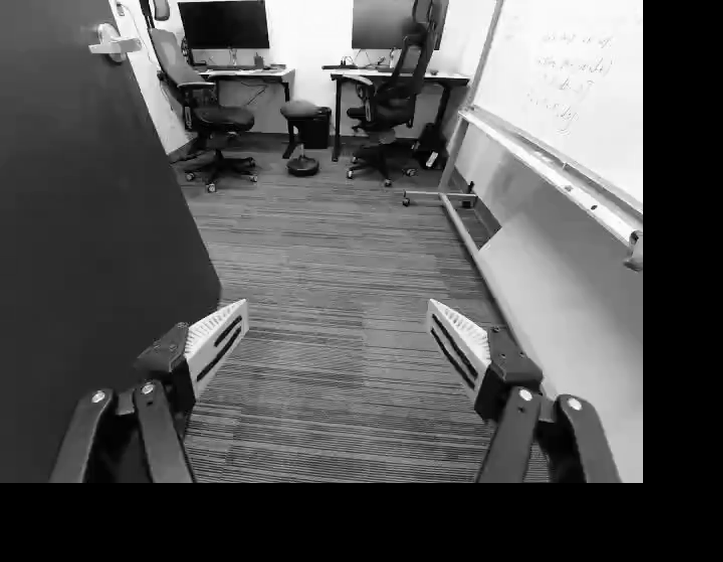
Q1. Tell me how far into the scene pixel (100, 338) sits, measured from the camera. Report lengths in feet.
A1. Estimated at 1.6 feet.

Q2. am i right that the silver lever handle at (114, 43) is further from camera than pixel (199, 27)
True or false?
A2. false

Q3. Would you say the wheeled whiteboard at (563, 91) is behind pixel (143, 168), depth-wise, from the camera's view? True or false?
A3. true

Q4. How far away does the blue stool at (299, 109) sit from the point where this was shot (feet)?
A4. It's about 6.4 feet away.

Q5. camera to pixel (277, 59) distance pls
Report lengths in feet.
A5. About 8.4 feet from the camera.

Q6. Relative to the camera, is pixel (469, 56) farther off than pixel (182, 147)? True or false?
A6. false

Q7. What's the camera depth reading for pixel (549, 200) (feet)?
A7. It's about 3.4 feet away.

